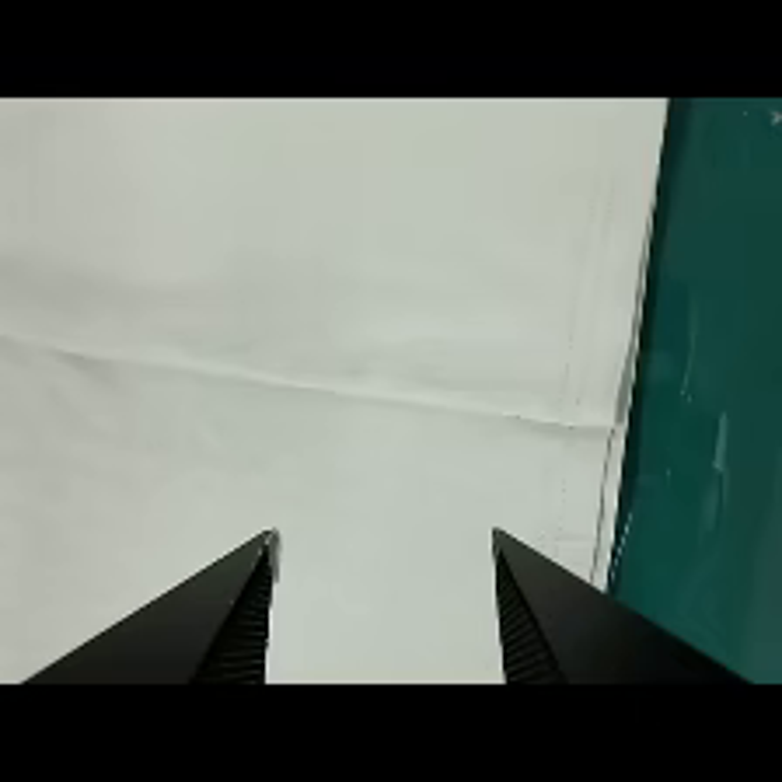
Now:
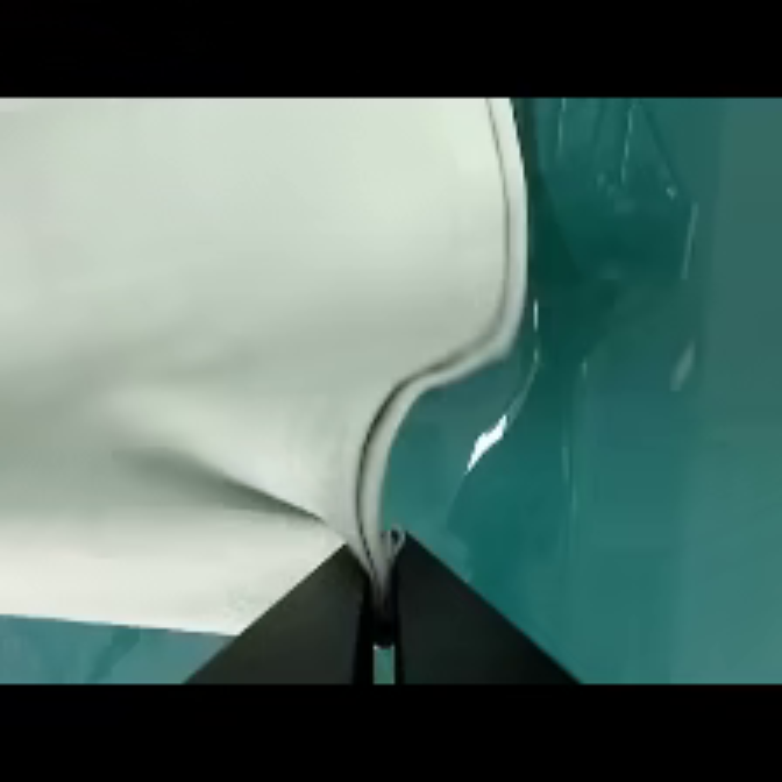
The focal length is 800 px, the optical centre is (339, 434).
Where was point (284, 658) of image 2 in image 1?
on the gripper
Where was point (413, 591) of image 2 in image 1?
on the gripper
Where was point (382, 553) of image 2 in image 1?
on the gripper
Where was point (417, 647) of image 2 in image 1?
on the gripper
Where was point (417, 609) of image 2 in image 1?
on the gripper
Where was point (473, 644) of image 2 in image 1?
on the gripper
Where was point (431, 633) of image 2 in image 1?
on the gripper
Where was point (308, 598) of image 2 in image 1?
on the gripper
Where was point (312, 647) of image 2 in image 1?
on the gripper
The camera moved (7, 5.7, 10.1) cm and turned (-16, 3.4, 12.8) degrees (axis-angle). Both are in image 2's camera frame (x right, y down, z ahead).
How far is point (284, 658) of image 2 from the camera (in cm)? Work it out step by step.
In image 1: it moves with the camera, so can't triangulate
Depth by eye: about 11.0 cm
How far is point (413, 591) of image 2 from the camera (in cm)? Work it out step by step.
In image 1: it moves with the camera, so can't triangulate
Depth by eye: about 13.7 cm
